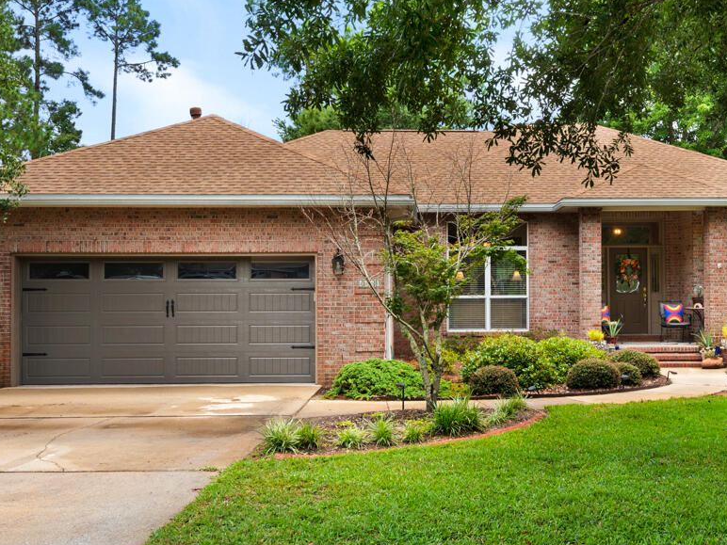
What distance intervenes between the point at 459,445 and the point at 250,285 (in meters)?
7.33

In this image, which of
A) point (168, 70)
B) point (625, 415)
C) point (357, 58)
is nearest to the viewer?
point (357, 58)

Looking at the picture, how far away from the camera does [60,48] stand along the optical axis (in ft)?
124

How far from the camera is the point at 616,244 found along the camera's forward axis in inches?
705

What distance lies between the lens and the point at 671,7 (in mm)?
8381

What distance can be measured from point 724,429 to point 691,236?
30.5 ft

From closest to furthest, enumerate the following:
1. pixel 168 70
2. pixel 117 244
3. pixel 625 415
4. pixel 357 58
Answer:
1. pixel 357 58
2. pixel 625 415
3. pixel 117 244
4. pixel 168 70

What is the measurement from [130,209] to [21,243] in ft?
6.23

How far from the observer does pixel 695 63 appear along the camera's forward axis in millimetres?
9980

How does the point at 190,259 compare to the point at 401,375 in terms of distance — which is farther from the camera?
the point at 190,259

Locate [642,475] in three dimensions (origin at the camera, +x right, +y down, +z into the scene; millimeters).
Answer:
(2348, 1703, 6443)

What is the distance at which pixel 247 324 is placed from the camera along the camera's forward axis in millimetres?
14644

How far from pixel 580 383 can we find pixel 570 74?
558cm

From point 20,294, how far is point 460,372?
787 cm

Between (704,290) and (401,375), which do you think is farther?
(704,290)

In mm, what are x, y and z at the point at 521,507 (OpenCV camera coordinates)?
(1154, 1699, 5657)

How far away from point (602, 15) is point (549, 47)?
2.17 feet

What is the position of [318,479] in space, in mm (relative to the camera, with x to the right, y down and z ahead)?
(-349, 1767, 6892)

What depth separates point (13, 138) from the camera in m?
11.3

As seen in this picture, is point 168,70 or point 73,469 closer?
point 73,469

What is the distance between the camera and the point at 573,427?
8816 mm

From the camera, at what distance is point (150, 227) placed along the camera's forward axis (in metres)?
14.5

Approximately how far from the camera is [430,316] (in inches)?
390
